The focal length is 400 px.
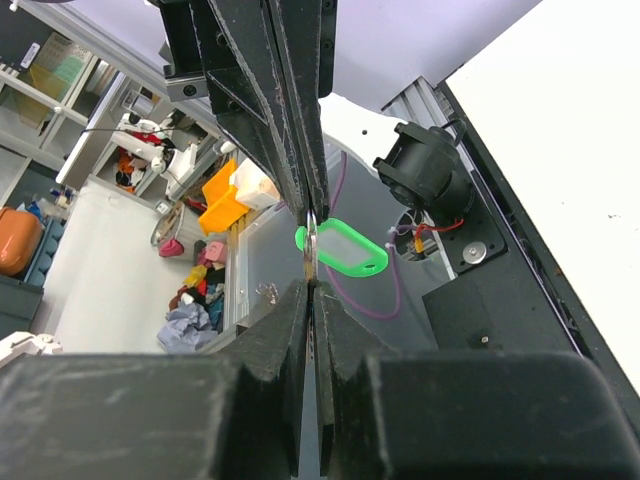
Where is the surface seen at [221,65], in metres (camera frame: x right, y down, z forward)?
(-0.041, -0.073, 0.166)

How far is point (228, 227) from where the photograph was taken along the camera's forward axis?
102.2 cm

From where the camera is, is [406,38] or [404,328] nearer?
[404,328]

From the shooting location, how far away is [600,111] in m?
0.45

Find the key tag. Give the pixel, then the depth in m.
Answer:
(345,249), 0.152 m

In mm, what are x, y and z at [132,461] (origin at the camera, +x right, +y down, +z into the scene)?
(-13, 16, 28)

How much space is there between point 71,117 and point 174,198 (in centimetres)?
149.7

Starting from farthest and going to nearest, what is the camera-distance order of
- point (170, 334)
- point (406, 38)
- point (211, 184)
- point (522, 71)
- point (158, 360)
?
1. point (170, 334)
2. point (211, 184)
3. point (406, 38)
4. point (522, 71)
5. point (158, 360)

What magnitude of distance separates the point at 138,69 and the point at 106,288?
6.784 feet

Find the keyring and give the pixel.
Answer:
[311, 240]

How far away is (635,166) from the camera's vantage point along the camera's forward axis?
0.40 metres

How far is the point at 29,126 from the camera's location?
2.49 meters

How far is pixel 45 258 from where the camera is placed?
2192mm

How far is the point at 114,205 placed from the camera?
2.68 meters

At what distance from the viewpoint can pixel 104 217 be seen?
258.4cm

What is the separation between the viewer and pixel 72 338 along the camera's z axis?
205.6 cm

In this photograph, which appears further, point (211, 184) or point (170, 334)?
point (170, 334)

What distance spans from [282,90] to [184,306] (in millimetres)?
2434

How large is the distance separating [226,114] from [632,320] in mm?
386
